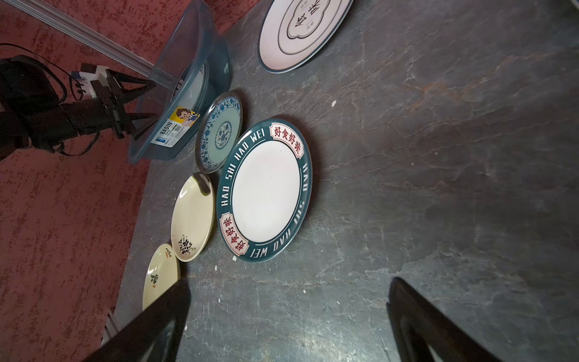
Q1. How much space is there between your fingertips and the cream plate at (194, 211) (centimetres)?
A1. 35.7 centimetres.

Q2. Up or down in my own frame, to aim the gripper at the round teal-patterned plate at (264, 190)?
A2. Down.

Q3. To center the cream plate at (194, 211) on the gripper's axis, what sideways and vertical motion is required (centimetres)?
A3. Left 17.8 centimetres / down 15.2 centimetres.

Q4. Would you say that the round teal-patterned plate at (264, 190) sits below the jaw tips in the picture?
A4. No.

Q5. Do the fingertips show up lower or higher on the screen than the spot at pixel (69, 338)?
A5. Higher.

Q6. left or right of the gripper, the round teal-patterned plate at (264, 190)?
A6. Left.

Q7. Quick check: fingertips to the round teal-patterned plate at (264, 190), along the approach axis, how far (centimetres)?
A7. 18.7 centimetres.

